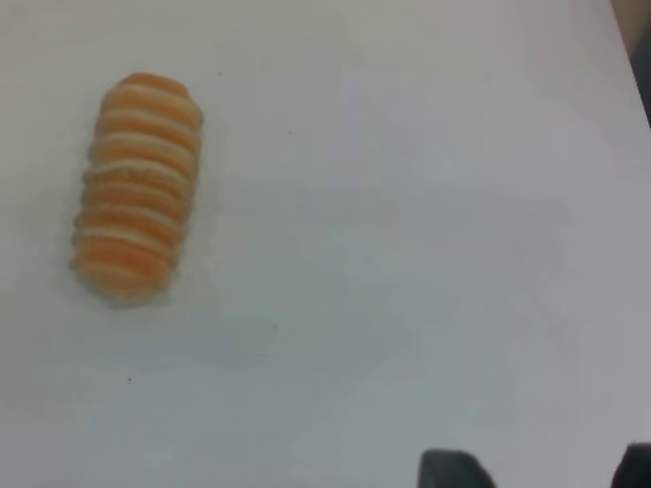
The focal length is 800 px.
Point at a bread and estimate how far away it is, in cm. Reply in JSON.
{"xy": [145, 151], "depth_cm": 45.5}
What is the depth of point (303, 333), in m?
0.453
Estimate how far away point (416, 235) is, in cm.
48.4
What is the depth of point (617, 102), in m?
0.532
